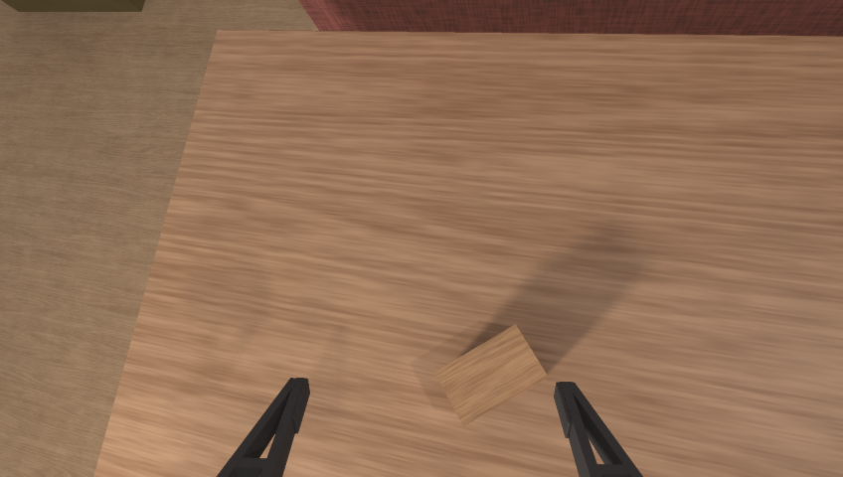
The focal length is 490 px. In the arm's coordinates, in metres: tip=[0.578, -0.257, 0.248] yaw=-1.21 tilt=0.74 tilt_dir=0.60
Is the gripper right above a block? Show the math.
Block: at (490, 375)
Where the gripper would land if lowered vertically: (500, 365)
Offset right in the image ≈ -0.007 m
Offset up in the image ≈ -0.008 m
Image right, in the arm's axes = (cos(yaw), sin(yaw)) = (cos(-1.21), sin(-1.21)) = (0.353, -0.936)
Image up, in the arm's axes = (-sin(yaw), cos(yaw)) = (0.936, 0.353)
Move = offset right * image right + offset up * image up = -0.007 * (0.353, -0.936) + (-0.008) * (0.936, 0.353) = (-0.010, 0.004) m
New position = tip + move = (0.578, -0.257) + (-0.010, 0.004) = (0.568, -0.253) m
Length of the move = sqrt((-0.010)^2 + 0.004^2) = 0.011 m
Lined up (within 0.02 m)? 0.011 < 0.02, so yes
